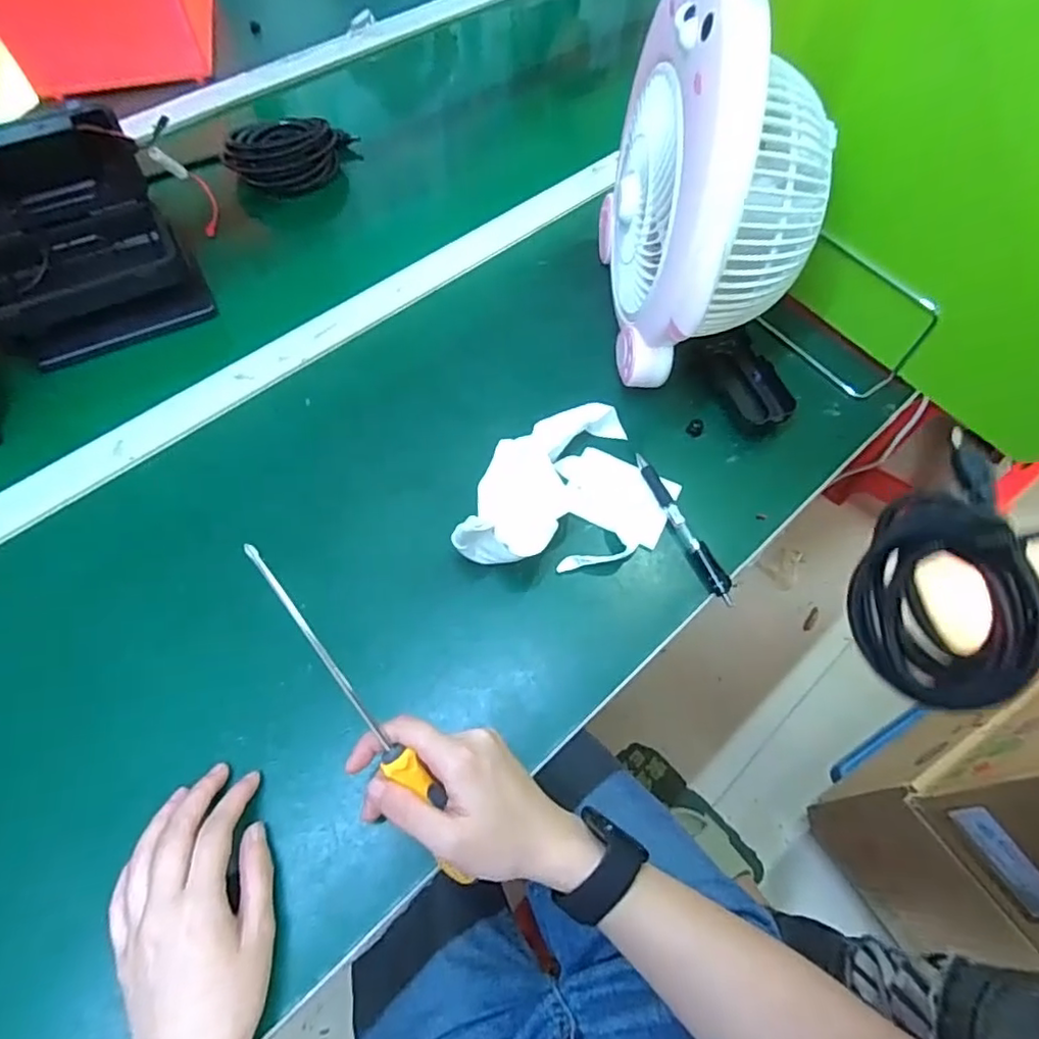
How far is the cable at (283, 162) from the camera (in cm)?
70.1
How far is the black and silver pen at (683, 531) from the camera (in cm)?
49.3
